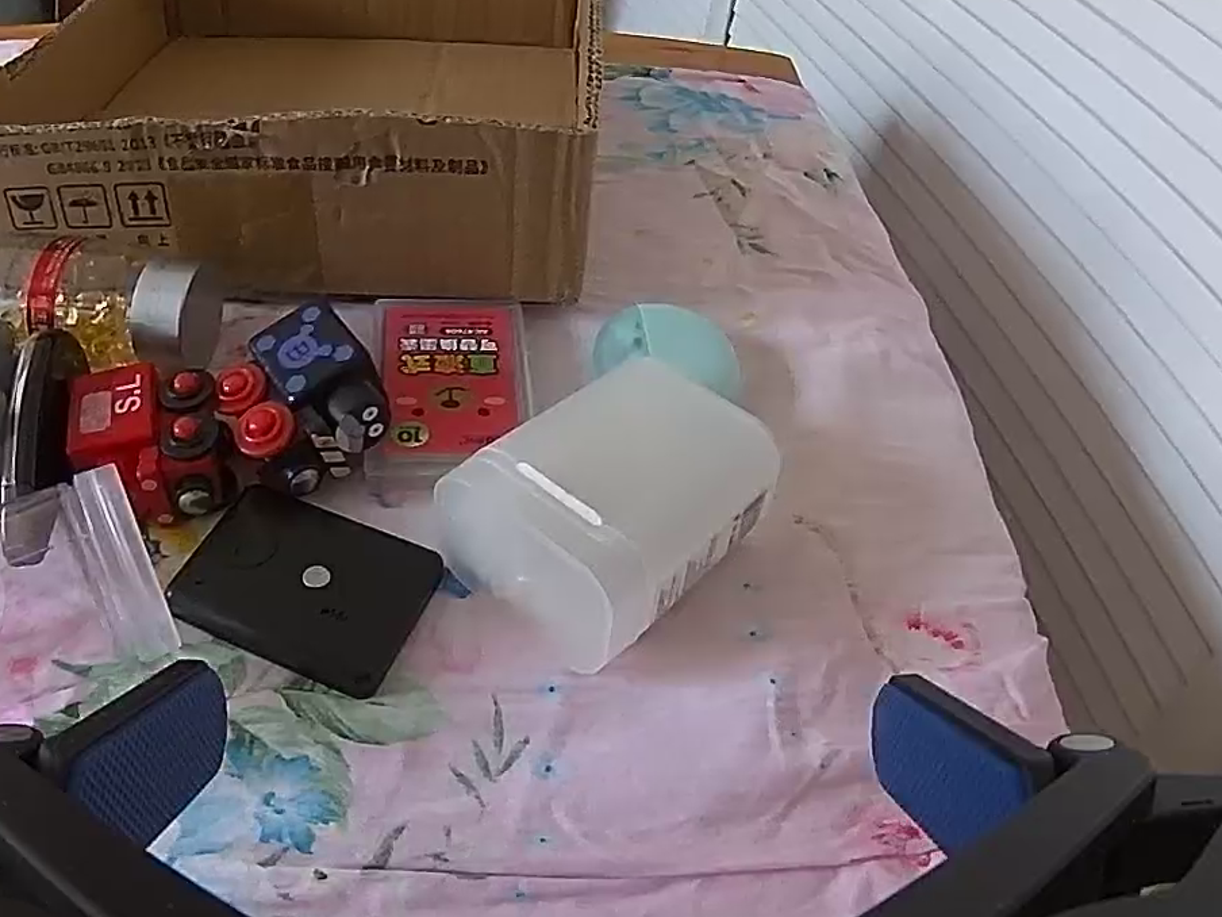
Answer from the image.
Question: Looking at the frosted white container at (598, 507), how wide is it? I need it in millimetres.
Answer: I'd estimate 86mm.

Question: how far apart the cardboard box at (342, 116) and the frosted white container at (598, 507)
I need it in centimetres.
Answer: They're about 16.1cm apart.

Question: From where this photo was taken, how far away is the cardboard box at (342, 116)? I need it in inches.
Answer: Depth: 12.6in.

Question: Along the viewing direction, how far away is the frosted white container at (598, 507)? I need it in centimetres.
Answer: Looks like 26.2cm.

